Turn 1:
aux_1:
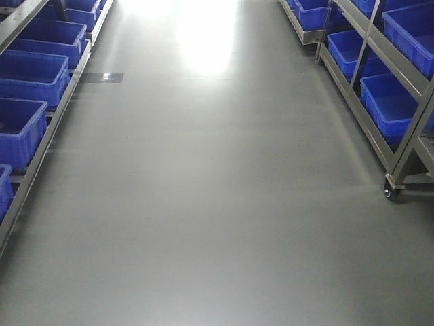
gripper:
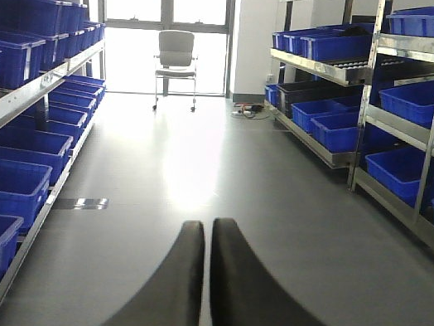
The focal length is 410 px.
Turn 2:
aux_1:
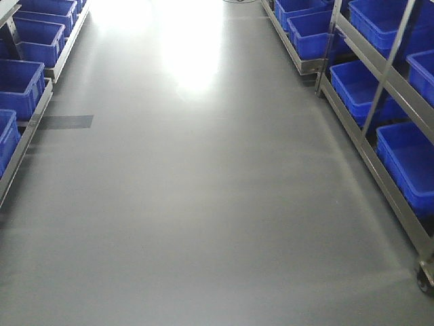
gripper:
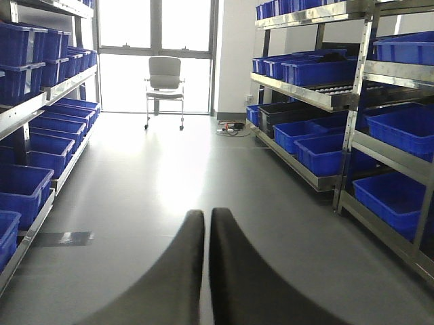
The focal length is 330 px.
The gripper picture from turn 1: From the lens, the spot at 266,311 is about 0.07 m away.
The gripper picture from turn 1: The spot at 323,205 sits 2.46 m from the camera.
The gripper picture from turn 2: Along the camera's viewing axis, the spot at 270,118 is 3.15 m out.
